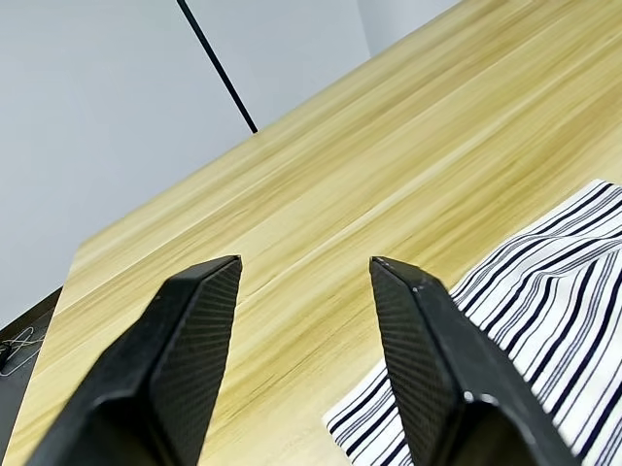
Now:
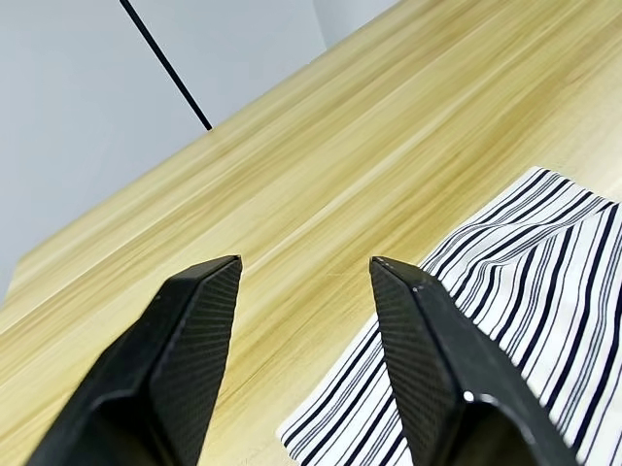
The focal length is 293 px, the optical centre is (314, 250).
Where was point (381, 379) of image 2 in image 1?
hidden
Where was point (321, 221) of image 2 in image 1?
[366, 224]
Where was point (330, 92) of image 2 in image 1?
[377, 98]
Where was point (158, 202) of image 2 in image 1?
[208, 199]
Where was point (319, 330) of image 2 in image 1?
[363, 328]
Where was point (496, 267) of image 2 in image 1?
[552, 279]
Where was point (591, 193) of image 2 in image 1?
out of view
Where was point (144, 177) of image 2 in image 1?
[195, 175]
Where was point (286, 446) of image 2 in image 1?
[331, 432]
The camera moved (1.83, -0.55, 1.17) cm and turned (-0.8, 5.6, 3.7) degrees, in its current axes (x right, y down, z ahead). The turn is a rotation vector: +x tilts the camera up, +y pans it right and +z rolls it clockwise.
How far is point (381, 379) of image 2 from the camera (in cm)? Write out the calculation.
Match in image 1: hidden, so can't triangulate
Depth ≈ 20.8 cm
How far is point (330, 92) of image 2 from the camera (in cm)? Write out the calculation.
Match in image 1: (377, 98)
Lens distortion: small
With the camera's turn undone = (377, 98) rotated by (0.8, -5.6, -3.7) degrees = (338, 92)
Disparity in x = 338 − 330 = 8 px, too small to triangulate
Depth ≈ 62.9 cm
